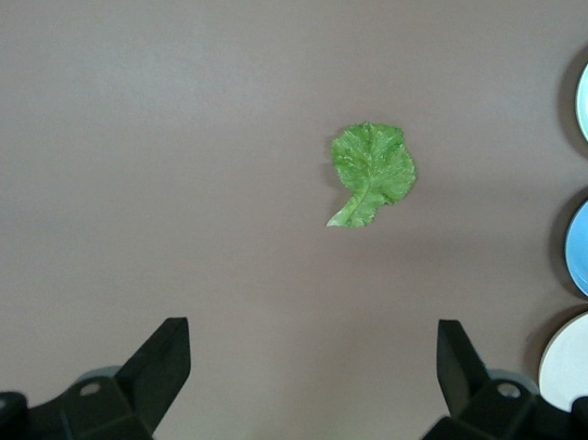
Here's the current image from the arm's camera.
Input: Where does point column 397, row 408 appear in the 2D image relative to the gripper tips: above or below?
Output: Below.
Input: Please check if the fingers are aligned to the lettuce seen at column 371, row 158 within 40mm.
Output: Nope.
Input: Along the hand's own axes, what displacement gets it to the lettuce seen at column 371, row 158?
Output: Right 54mm; up 61mm; forward 437mm.
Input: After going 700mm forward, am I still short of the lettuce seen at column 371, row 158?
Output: Nope.
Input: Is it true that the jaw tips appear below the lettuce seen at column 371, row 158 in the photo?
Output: Yep.
